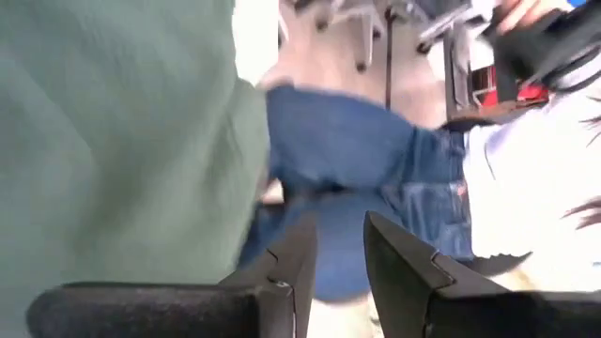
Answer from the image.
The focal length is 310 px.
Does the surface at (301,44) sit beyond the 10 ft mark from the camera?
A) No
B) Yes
A
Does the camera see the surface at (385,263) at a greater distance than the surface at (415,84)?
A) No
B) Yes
A
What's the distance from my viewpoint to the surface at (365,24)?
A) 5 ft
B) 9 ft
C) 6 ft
C
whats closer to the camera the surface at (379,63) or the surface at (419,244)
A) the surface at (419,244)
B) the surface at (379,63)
A
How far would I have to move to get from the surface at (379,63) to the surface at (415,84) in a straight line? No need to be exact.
2 ft
